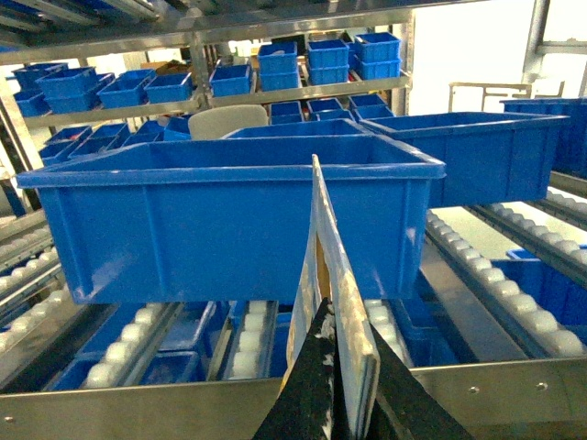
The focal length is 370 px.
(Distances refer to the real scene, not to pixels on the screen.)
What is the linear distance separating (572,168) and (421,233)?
2.069ft

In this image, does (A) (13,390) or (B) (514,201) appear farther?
(B) (514,201)

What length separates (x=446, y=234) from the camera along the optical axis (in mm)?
662

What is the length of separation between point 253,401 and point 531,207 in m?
0.781

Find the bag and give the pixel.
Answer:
[337, 266]

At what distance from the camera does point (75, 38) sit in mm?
960

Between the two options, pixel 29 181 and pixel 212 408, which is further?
pixel 29 181

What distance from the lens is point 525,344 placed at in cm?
38.8

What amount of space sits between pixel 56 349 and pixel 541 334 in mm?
552

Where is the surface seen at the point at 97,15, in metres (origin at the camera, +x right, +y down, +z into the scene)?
(-0.513, -0.533, 0.910)

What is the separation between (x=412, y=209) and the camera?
1.396 ft

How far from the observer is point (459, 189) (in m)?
0.780

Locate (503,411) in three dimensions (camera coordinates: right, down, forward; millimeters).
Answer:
(173, 159, 323)

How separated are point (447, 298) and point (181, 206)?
1.103 feet

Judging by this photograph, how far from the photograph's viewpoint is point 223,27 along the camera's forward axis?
1175mm

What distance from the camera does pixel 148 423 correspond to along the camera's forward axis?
322 millimetres

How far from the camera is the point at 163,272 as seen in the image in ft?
1.507

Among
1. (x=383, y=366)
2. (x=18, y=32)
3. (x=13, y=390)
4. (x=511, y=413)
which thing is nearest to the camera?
(x=383, y=366)
